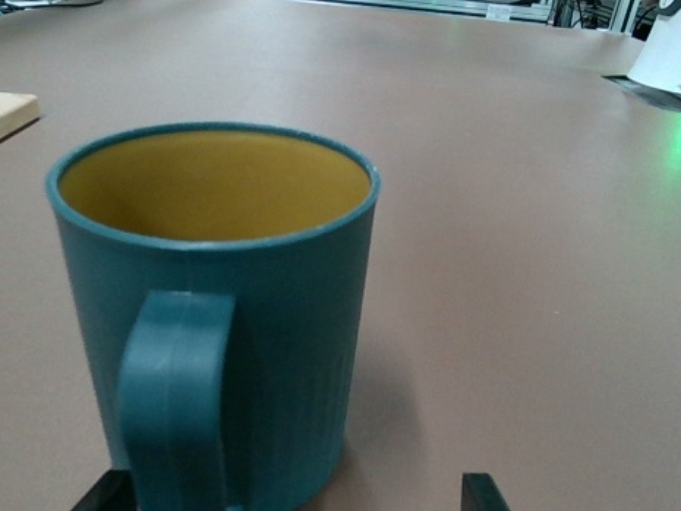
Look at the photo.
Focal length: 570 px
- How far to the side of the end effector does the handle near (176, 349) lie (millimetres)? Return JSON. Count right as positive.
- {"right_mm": -18}
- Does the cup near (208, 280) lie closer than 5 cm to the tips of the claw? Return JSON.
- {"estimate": false}
